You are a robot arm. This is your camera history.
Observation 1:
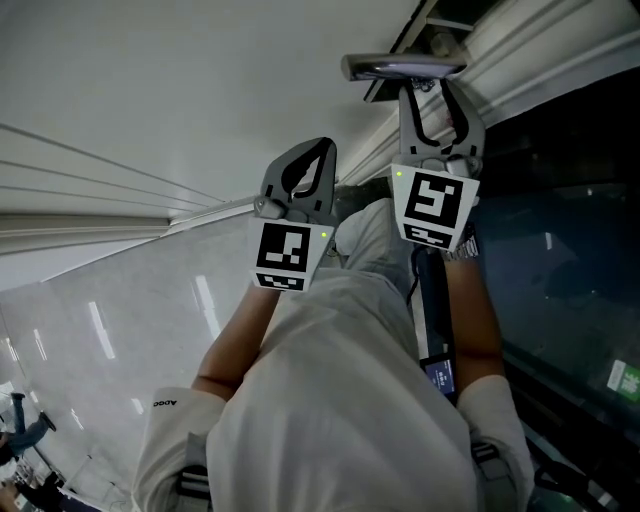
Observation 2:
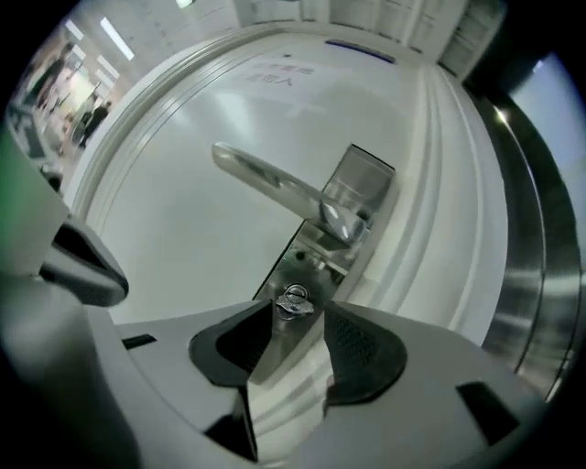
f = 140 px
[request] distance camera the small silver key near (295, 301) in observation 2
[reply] Its depth is about 12.7 cm.
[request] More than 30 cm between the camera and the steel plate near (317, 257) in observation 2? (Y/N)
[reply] N
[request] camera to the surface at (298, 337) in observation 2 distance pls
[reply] Roughly 12.4 cm.
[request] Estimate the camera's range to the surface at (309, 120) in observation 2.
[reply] I'd estimate 17.5 cm.
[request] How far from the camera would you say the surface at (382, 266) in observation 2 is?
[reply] About 11.9 cm.
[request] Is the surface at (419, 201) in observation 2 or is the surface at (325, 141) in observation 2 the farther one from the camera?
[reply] Probably the surface at (325, 141) in observation 2.
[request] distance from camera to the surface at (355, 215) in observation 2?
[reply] The camera is 8.8 cm from the surface at (355, 215) in observation 2.
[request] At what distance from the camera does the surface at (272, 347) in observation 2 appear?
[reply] The camera is 12.3 cm from the surface at (272, 347) in observation 2.
